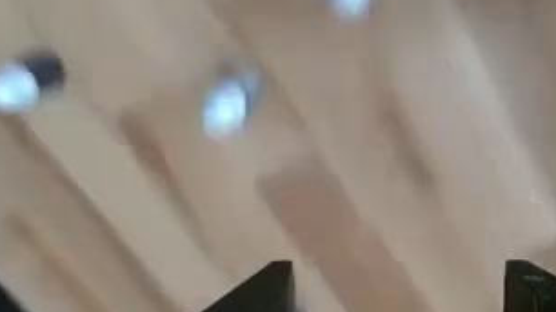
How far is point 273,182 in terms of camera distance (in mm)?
305

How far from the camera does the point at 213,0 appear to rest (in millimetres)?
276

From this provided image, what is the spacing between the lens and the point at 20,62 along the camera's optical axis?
310mm

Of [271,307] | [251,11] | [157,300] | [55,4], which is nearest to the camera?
[271,307]

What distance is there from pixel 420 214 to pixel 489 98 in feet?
0.223

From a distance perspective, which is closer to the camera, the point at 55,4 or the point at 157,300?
the point at 55,4

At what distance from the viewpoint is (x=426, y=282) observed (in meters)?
0.306

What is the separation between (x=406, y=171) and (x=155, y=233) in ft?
0.466

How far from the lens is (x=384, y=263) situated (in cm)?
30.8

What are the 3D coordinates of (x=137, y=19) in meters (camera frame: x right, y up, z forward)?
(-0.064, 0.064, 0.288)

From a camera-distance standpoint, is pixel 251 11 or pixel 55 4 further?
pixel 55 4

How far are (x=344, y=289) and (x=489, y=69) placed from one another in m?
0.140

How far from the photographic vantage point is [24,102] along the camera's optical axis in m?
0.290

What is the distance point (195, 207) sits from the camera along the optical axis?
321 mm

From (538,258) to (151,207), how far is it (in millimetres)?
205

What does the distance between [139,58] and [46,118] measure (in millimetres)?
64

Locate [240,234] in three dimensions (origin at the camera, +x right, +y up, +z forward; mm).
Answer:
(-19, -43, 321)

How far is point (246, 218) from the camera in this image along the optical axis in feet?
1.037

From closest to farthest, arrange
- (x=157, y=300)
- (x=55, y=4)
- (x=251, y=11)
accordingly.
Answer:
(x=251, y=11), (x=55, y=4), (x=157, y=300)

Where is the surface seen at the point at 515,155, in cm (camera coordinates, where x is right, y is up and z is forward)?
(11.3, 0.1, 27.0)

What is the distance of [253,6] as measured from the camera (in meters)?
0.273

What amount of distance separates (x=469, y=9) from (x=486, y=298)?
15.1cm

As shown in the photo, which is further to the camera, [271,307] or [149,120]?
[149,120]
